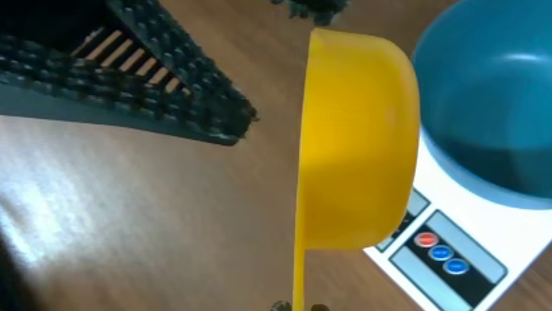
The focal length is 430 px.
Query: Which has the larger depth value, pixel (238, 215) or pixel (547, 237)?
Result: Pixel (238, 215)
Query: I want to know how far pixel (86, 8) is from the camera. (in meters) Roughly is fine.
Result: ~0.14 m
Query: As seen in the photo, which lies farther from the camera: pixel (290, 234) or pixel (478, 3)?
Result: Pixel (290, 234)
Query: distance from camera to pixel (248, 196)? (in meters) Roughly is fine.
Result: ~0.39 m
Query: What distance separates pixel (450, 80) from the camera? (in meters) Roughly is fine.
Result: ~0.34 m
